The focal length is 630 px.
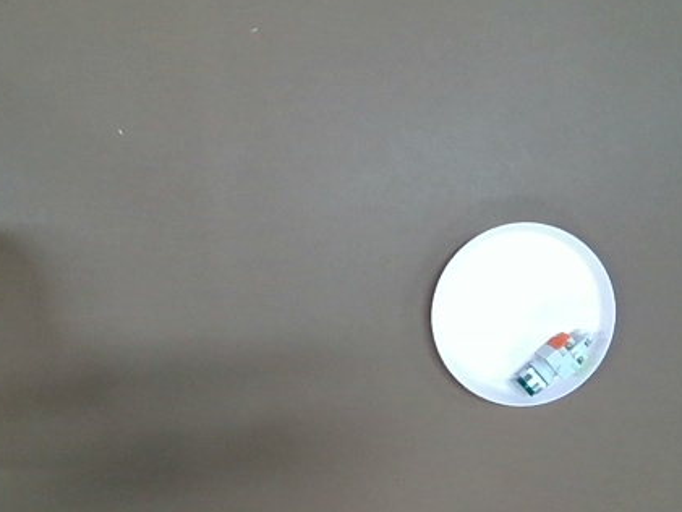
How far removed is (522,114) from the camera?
637 mm

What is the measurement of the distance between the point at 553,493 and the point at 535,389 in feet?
0.411

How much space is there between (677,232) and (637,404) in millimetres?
181

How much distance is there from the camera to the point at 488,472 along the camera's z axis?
0.641 meters

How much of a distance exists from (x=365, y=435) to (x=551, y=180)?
32.2cm

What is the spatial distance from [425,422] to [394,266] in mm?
165

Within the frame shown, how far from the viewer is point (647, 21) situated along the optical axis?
635mm

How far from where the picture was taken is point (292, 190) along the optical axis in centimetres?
64.1

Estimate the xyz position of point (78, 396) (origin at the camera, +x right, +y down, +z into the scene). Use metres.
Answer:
(-0.275, 0.147, 0.645)

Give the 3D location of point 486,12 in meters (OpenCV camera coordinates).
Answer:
(0.144, -0.239, 0.637)

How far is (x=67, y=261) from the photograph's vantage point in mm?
644

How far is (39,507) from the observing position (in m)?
0.646

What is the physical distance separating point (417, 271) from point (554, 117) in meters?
0.206

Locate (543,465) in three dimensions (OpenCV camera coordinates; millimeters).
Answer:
(213, 221, 640)

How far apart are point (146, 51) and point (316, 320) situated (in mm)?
317

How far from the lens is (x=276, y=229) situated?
2.103 feet

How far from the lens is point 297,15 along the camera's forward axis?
0.639m

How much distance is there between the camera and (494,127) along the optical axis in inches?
25.10
